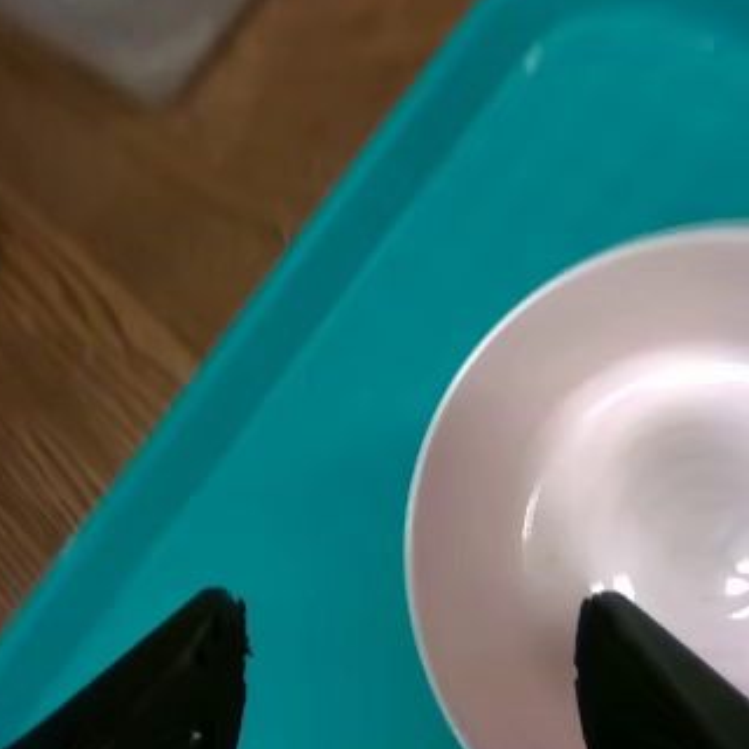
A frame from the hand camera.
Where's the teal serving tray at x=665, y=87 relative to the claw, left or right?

right

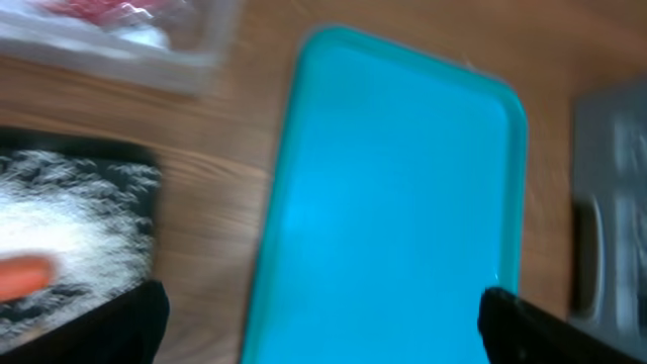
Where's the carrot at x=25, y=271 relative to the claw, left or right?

left

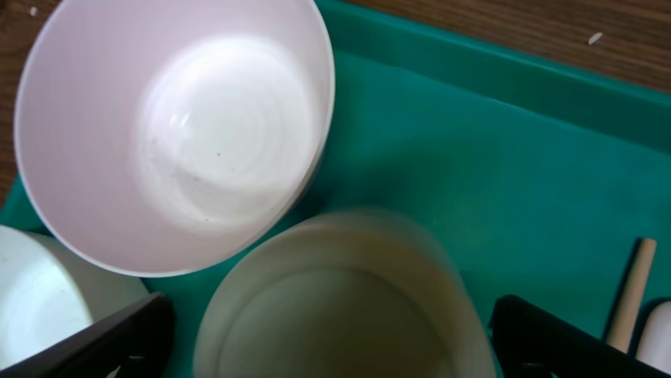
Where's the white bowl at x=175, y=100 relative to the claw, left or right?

left

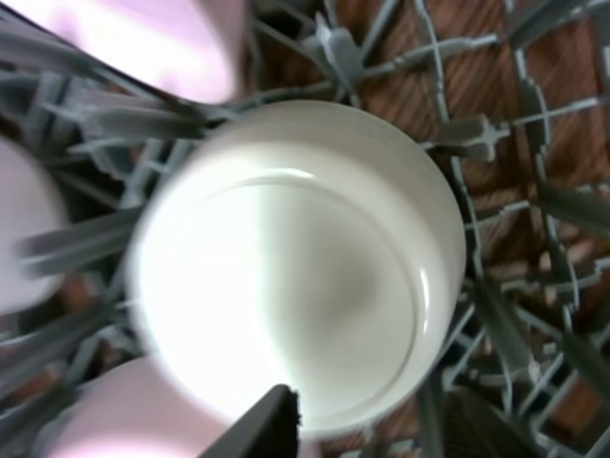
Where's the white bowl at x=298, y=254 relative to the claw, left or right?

left

